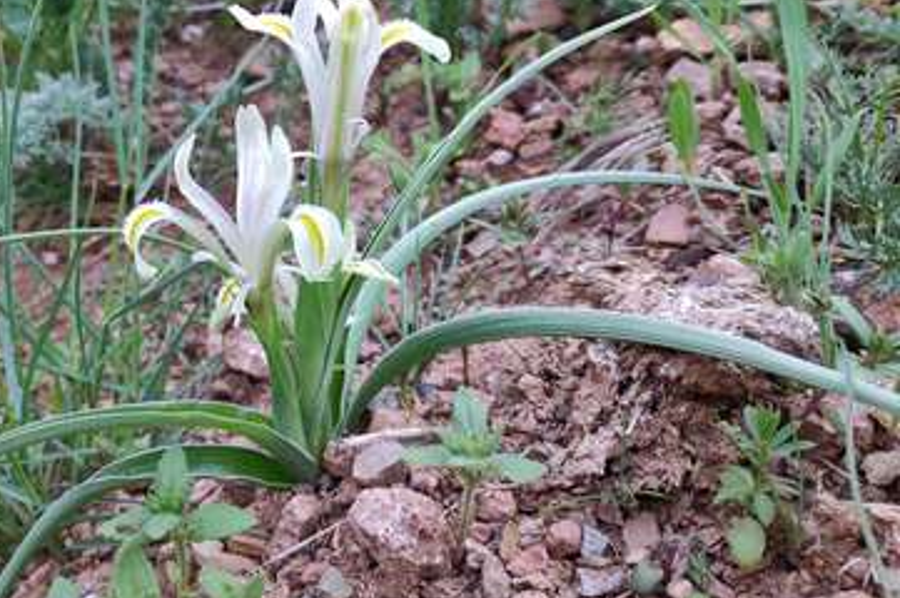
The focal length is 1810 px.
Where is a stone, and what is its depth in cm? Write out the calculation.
Position in the image: (402, 531)
Opposite edges: (355, 502), (450, 561)
Span in pixels = sqrt((450 - 355)^2 + (561 - 502)^2) = 112 px
Real span: about 2.6 cm
Distance from the camera = focal length * real span / span in pixels = 1810 * 2.6 / 112 = 42.0 cm
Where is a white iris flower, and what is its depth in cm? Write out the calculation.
Position in the image: (250, 220)
Opposite edges: (135, 208), (382, 270)
Span in pixels = sqrt((382 - 135)^2 + (270 - 208)^2) = 255 px
Real span: about 5.6 cm
Distance from the camera = focal length * real span / span in pixels = 1810 * 5.6 / 255 = 39.7 cm
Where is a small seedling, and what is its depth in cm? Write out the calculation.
Position in the image: (759, 482)
Opposite edges: (749, 566), (769, 409)
Span in pixels = sqrt((769 - 749)^2 + (566 - 409)^2) = 158 px
Real span: about 3.5 cm
Distance from the camera = focal length * real span / span in pixels = 1810 * 3.5 / 158 = 40.1 cm
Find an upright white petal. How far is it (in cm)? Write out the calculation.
Position in the image: (203, 198)
Opposite edges: (178, 148), (238, 255)
Span in pixels = sqrt((238 - 178)^2 + (255 - 148)^2) = 123 px
Real span: about 2.7 cm
Distance from the camera = focal length * real span / span in pixels = 1810 * 2.7 / 123 = 39.7 cm
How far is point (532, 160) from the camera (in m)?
0.574
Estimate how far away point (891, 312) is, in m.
0.453
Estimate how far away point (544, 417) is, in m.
0.446
